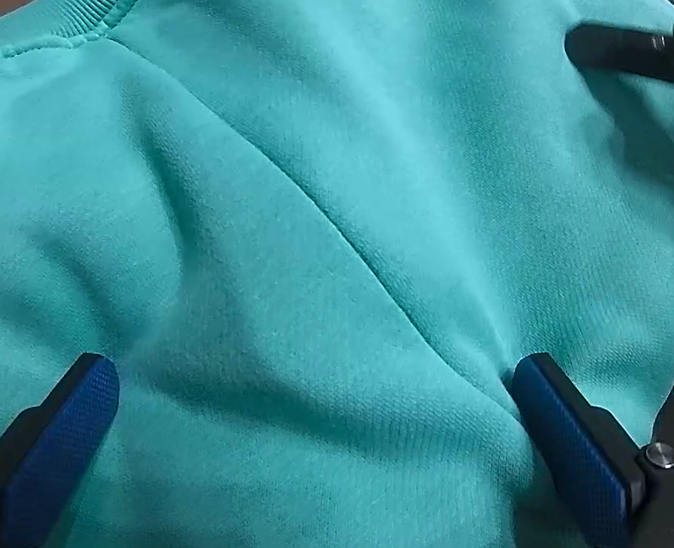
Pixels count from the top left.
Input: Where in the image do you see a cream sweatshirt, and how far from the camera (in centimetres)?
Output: I can't answer that: there isn't a cream sweatshirt in the photo.
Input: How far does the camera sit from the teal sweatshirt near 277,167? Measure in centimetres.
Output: It's roughly 12 centimeters from the lens.
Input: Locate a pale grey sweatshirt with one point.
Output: I don't see any pale grey sweatshirt in this image.
